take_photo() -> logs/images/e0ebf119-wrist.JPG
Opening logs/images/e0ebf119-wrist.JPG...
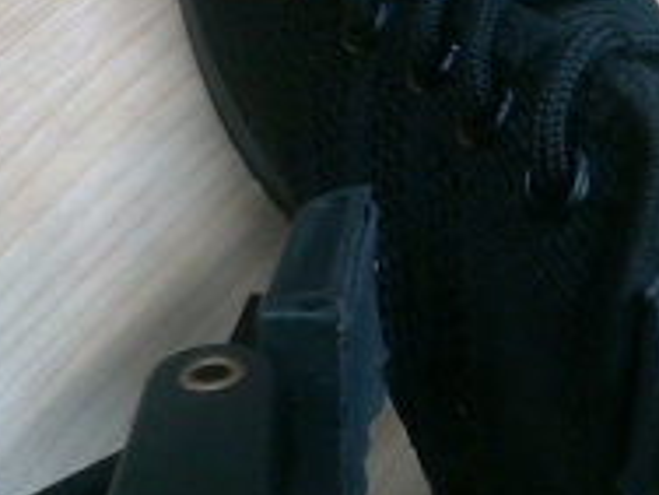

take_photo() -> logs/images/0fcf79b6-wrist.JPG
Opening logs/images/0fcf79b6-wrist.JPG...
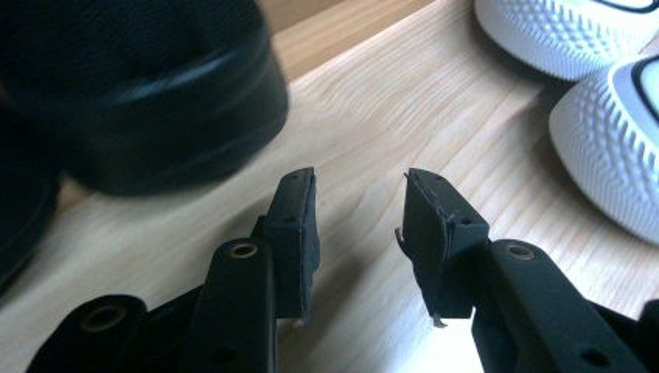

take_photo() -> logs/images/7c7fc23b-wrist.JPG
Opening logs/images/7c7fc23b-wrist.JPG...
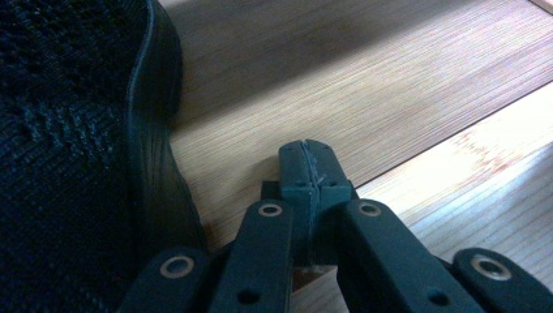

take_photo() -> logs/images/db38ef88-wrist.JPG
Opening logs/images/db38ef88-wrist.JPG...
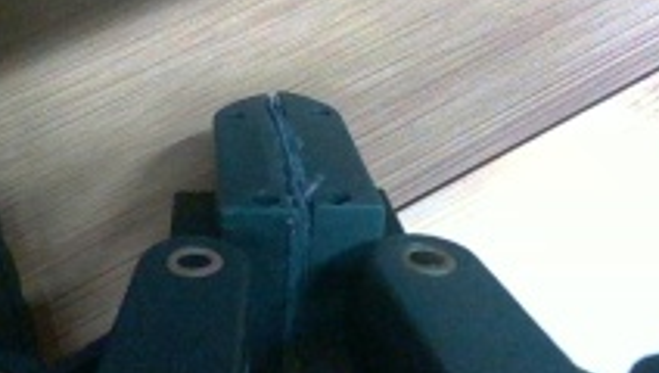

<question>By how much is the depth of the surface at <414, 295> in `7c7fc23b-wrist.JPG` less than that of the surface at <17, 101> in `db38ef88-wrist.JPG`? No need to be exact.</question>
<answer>7 centimetres.</answer>
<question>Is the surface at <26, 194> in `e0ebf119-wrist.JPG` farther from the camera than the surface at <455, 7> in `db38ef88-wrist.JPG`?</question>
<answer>Yes.</answer>
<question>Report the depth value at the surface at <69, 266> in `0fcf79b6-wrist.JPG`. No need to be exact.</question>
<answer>11 centimetres.</answer>
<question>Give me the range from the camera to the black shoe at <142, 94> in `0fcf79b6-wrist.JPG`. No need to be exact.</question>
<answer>8 centimetres.</answer>
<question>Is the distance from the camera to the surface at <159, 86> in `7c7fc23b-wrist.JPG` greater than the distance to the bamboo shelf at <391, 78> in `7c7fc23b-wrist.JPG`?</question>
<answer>No.</answer>
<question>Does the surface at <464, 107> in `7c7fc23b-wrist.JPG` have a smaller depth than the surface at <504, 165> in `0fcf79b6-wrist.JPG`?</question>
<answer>Yes.</answer>
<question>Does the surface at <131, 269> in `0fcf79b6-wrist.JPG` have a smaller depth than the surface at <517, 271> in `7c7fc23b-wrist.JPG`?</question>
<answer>No.</answer>
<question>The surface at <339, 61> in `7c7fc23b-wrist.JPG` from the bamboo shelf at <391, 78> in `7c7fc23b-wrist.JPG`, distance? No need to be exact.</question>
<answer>3 centimetres.</answer>
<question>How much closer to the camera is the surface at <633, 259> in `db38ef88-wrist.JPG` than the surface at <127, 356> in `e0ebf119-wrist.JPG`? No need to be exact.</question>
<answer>7 centimetres.</answer>
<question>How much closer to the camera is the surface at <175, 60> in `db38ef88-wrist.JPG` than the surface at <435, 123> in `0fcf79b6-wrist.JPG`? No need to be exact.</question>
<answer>3 centimetres.</answer>
